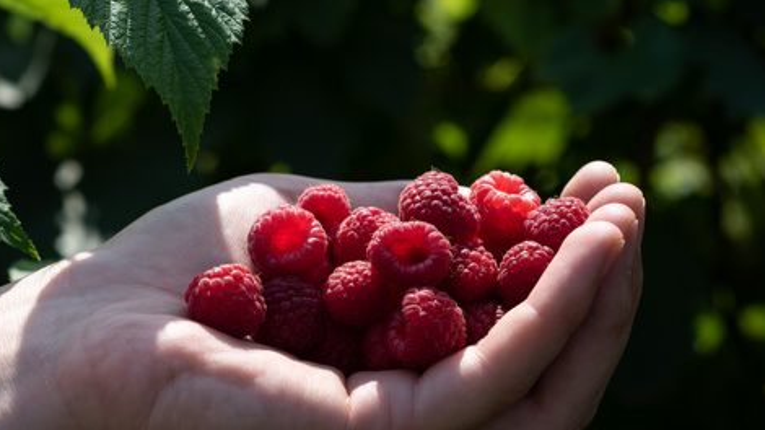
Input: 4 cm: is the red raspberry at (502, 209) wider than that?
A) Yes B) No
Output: B
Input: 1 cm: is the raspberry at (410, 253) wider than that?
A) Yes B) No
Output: A
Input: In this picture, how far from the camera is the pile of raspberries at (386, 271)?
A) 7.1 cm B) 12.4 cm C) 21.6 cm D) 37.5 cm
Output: D
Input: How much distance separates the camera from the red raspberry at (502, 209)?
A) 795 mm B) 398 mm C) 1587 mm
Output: B
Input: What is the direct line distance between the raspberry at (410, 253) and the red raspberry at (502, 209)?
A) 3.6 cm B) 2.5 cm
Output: A
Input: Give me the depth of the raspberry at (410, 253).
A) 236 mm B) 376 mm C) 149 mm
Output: B
